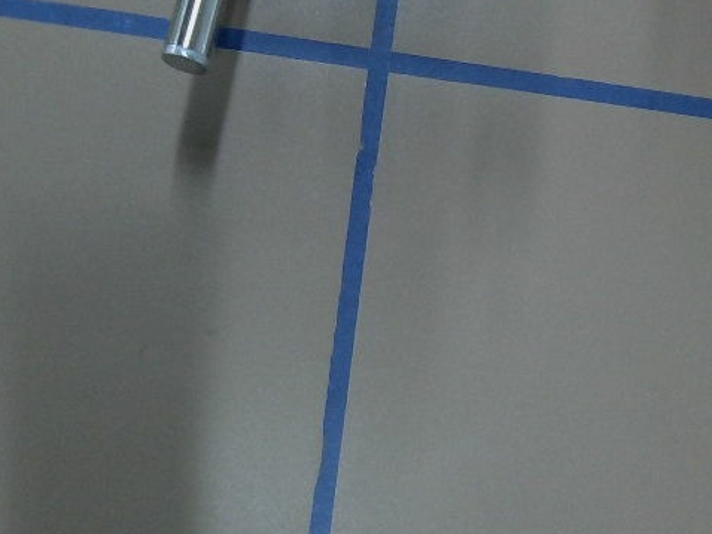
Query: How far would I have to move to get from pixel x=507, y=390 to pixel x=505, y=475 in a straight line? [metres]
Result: Around 0.041 m.
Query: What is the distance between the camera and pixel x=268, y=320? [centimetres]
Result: Looks like 32.6 cm.
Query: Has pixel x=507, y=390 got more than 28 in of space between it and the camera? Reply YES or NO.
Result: NO
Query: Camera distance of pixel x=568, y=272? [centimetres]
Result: Roughly 33.8 cm.
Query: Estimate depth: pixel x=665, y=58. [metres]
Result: Roughly 0.339 m.
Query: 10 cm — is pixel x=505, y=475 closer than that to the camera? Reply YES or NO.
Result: NO
